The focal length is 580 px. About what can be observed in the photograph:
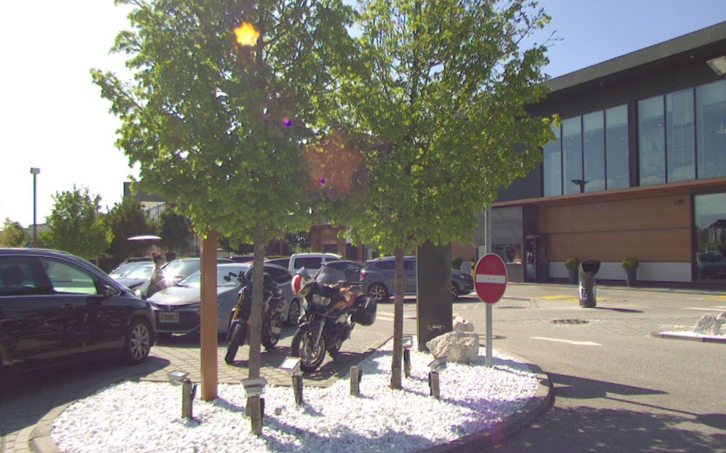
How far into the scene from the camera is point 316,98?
5063mm

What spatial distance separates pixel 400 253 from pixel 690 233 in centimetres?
2143

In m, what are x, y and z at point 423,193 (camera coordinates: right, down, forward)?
(0.57, -0.29, 5.44)

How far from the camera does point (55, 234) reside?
93.6ft

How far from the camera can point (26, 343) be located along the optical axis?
608 centimetres

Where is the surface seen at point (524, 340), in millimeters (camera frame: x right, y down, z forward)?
(2739, 1865, 9807)

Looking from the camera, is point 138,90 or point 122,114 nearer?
point 138,90

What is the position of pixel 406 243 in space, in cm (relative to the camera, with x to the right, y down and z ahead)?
(44, 17, 594)

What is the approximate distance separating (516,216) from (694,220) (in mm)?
8389

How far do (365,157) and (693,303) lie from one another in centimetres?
1604

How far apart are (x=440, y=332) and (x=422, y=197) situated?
261cm

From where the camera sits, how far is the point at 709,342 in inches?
371

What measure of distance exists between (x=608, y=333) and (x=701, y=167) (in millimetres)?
15274

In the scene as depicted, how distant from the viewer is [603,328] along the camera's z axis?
12023mm

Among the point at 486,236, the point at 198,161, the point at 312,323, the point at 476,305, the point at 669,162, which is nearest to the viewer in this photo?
the point at 198,161

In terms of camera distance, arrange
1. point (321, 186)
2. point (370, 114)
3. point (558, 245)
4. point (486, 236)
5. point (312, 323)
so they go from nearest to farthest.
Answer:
1. point (321, 186)
2. point (370, 114)
3. point (312, 323)
4. point (558, 245)
5. point (486, 236)

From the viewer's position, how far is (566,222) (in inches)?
1112

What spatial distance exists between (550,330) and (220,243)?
27.3 ft

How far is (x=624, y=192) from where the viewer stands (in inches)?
1000

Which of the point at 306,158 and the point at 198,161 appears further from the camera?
the point at 306,158

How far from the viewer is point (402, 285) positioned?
5.90m

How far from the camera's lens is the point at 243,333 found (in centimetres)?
824

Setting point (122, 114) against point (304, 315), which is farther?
point (304, 315)
